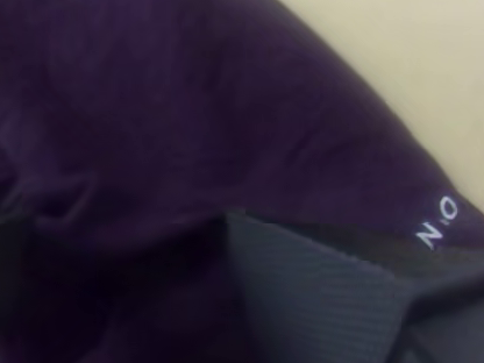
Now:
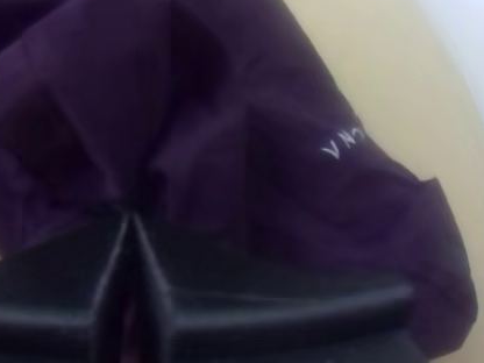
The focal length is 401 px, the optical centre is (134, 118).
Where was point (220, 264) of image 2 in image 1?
on the gripper
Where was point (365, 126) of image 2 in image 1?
[459, 174]
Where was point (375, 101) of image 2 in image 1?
[467, 133]
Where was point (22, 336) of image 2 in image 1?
on the gripper
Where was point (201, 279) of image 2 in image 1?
on the gripper
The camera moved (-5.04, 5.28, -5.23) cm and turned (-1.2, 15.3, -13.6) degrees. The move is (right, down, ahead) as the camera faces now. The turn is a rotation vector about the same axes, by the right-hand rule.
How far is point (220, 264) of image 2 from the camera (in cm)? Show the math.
In image 1: it moves with the camera, so can't triangulate
Estimated depth ≈ 6.0 cm
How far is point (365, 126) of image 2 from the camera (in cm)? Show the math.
In image 1: (459, 174)
Lens distortion: too large to triangulate
Estimated depth ≈ 24.4 cm
